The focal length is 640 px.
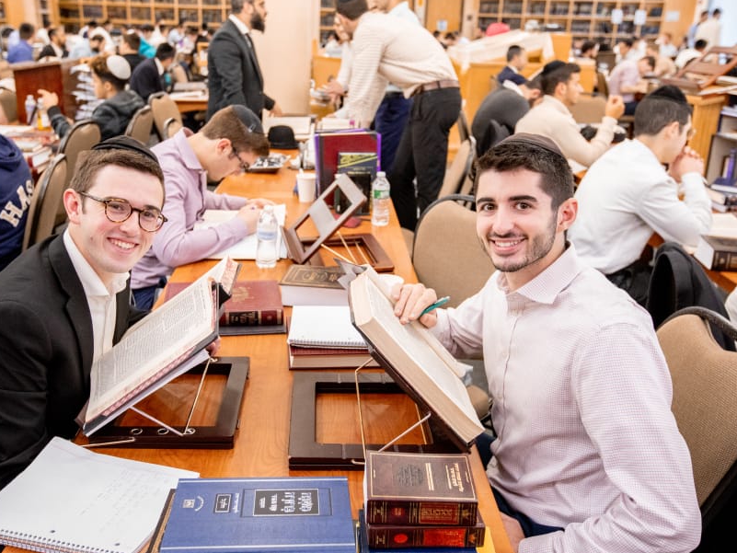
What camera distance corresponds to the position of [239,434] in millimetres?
1328

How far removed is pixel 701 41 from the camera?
11066mm

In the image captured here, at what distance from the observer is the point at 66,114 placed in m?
5.57

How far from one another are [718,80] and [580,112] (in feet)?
4.85

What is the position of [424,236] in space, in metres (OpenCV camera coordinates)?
(0.21, -0.15, 2.43)

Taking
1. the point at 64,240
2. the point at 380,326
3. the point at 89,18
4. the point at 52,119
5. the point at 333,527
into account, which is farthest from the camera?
the point at 89,18

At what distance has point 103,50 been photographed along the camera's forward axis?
10.2 meters

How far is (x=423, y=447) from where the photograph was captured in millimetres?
1211

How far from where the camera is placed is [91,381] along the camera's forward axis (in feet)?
4.56

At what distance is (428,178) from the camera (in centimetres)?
435

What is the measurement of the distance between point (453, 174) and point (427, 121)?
0.87 metres

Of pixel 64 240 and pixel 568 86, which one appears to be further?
pixel 568 86

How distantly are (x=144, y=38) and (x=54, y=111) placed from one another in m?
8.73

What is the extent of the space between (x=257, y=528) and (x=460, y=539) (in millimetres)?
299

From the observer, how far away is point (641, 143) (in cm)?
285

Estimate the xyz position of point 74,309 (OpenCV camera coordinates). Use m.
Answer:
(-0.62, 0.07, 1.34)

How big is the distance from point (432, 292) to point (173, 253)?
1110mm

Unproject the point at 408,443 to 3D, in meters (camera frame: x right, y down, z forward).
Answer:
(0.08, 0.32, 1.26)

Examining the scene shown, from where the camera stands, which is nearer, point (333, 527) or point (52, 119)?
point (333, 527)

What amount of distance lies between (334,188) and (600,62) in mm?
10342

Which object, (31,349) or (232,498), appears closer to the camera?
(232,498)

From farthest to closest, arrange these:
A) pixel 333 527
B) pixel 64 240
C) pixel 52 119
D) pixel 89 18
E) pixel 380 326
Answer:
pixel 89 18 > pixel 52 119 > pixel 64 240 > pixel 380 326 > pixel 333 527

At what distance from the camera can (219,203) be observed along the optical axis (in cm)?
295
